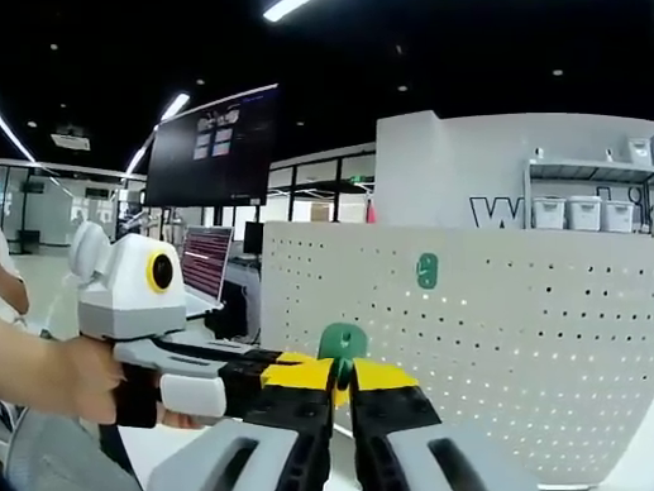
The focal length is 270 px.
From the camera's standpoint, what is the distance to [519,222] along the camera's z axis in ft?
7.059

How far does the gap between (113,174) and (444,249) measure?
22.829ft

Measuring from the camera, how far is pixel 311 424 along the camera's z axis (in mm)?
66

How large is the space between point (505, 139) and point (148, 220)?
5.413m

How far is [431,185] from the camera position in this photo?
2.612 m

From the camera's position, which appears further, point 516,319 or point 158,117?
point 158,117

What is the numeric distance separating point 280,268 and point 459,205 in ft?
8.508

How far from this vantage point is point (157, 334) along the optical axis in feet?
0.453

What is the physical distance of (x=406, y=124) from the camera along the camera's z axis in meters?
2.787

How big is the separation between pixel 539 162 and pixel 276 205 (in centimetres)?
455.0

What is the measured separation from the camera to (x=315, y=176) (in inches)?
182.95

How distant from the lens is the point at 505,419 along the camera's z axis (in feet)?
0.756

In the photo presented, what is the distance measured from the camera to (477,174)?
7.974 feet

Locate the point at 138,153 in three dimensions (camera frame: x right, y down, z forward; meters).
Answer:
(-3.783, -1.763, 4.127)

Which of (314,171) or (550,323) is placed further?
(314,171)

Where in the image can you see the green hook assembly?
(342, 341)

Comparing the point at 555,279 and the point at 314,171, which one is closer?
the point at 555,279

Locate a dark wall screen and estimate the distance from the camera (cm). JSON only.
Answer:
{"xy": [215, 147], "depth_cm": 71.9}

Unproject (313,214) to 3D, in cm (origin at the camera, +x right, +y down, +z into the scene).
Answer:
(-24.0, -53.3, 459.8)
